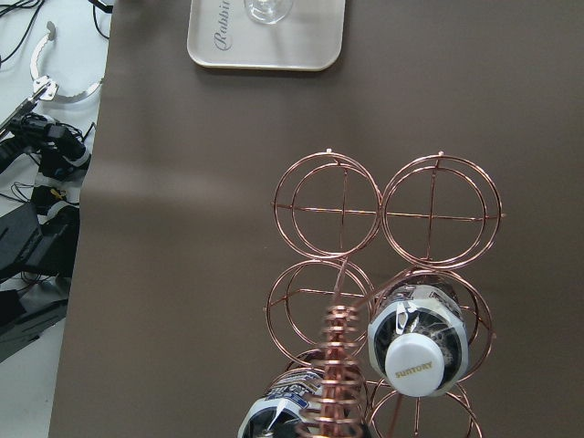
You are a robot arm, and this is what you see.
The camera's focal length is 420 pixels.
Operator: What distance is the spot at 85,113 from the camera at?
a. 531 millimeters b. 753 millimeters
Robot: b. 753 millimeters
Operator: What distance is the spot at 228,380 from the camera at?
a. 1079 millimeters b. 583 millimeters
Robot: b. 583 millimeters
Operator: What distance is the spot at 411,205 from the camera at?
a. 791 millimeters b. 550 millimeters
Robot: b. 550 millimeters
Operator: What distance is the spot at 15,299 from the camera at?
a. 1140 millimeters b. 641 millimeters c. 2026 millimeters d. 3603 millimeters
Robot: b. 641 millimeters
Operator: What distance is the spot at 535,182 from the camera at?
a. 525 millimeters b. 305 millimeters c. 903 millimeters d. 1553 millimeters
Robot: a. 525 millimeters
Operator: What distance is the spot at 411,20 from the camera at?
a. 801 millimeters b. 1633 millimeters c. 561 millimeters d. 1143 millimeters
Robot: c. 561 millimeters
